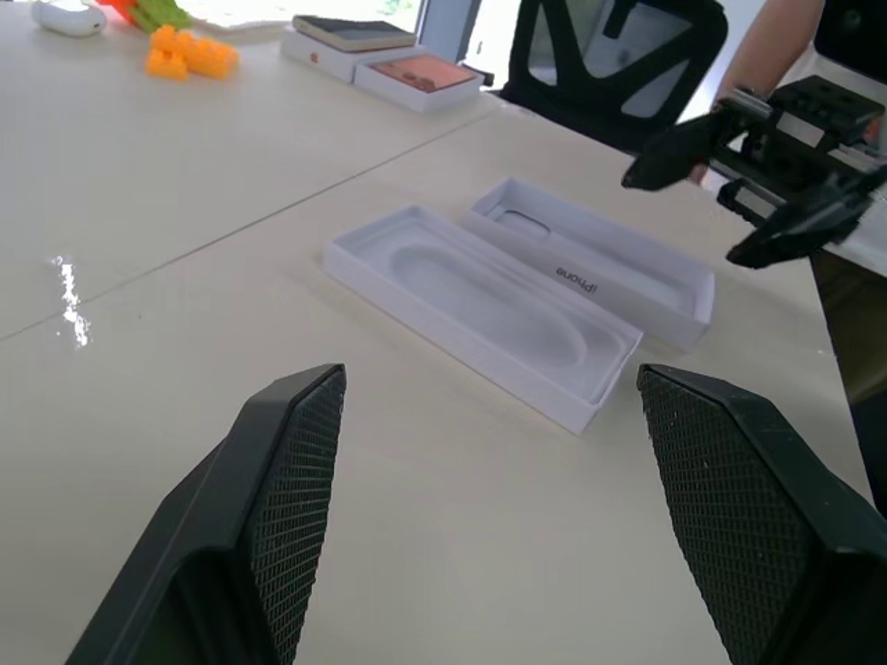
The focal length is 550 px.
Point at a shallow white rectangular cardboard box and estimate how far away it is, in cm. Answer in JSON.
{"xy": [543, 342], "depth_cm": 31.2}
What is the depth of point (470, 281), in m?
0.341
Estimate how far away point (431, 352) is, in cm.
28.4
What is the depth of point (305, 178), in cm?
38.4
